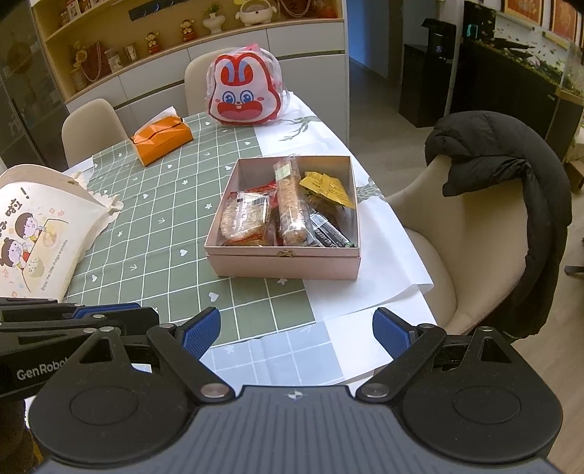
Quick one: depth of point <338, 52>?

about 125.3 cm

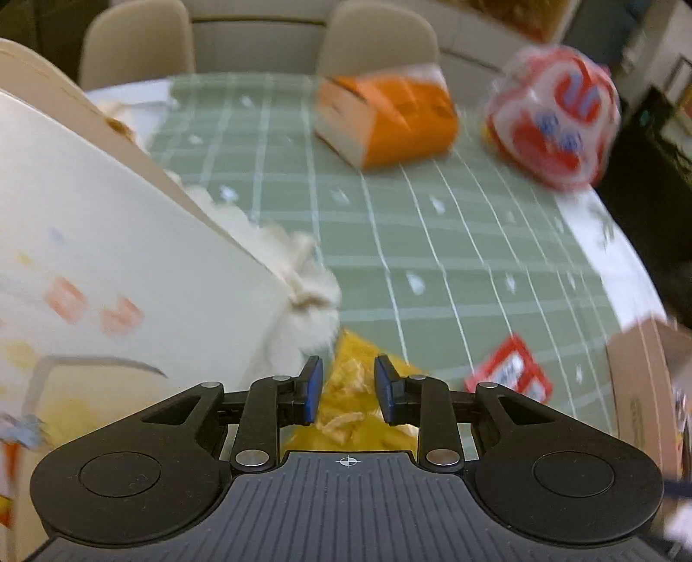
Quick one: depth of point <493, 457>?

about 5.7 cm

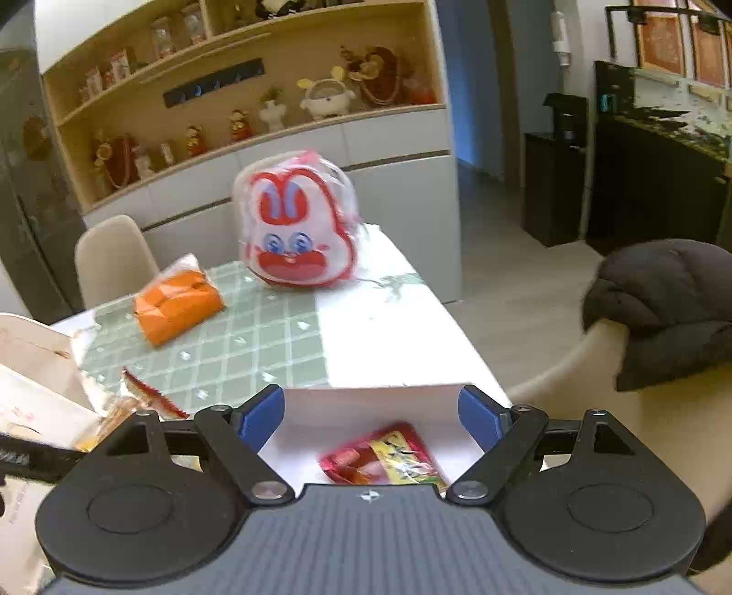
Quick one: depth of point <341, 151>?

about 124.8 cm

